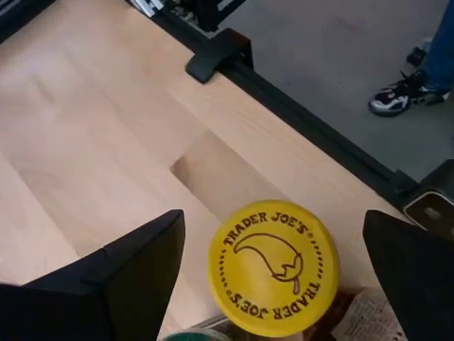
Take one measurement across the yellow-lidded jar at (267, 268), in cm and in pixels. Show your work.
Actual size: about 4.6 cm
Edges: (208, 268), (338, 268)
Apparent size = 338 - 208 = 130 px
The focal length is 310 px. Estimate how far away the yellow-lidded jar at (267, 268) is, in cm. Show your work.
Distance from the camera = focal length * actual size / apparent size = 310 * 4.6 / 130 = 11.0 cm
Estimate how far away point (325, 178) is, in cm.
22.7
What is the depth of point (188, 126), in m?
0.259
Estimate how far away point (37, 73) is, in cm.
30.3
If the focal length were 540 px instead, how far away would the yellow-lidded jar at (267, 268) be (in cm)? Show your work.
Distance from the camera = focal length * actual size / apparent size = 540 * 4.6 / 130 = 19.1 cm
